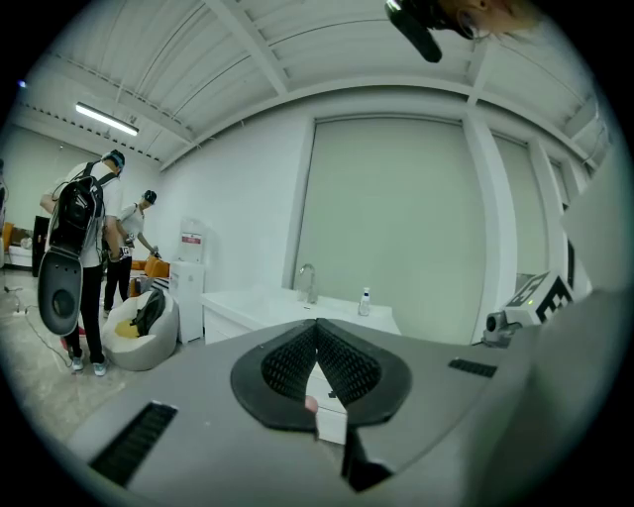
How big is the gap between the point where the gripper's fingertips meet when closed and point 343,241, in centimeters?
107.0

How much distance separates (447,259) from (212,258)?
214.8cm

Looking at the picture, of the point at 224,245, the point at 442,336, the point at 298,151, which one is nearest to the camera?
the point at 442,336

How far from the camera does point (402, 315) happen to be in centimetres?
95.5

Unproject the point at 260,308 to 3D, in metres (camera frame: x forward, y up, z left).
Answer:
(0.866, -0.368, 0.352)

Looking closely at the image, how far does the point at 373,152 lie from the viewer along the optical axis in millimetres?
1148

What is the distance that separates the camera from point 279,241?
1153 mm

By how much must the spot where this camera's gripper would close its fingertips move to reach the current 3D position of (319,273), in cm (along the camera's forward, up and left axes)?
(107.3, -13.9, -1.7)

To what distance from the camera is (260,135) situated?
142.7 centimetres

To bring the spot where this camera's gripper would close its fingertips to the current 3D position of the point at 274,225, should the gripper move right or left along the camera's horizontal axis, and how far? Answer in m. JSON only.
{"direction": "left", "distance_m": 0.347}

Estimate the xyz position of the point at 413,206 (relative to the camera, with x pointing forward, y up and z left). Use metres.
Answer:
(1.010, 0.336, -0.751)

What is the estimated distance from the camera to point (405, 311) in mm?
952

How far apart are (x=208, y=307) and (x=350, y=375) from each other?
881 millimetres

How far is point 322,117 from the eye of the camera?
4.339 ft

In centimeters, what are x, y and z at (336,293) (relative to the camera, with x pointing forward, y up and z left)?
(112.3, -34.0, -15.5)

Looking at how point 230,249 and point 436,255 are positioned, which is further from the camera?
point 230,249

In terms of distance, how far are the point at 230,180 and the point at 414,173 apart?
1.85 meters

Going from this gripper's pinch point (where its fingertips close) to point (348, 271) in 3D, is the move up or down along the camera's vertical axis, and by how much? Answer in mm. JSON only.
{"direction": "down", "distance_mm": 114}

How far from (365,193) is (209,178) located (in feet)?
6.48

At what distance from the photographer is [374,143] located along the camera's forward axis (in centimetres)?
115.4

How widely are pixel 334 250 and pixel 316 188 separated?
1.905 feet

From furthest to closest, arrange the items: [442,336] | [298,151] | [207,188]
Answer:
[207,188]
[298,151]
[442,336]

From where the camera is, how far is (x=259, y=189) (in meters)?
1.30

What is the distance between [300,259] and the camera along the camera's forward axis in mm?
1245

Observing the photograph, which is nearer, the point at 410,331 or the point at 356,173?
the point at 410,331

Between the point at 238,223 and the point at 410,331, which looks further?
the point at 238,223

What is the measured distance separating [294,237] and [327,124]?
1305 mm
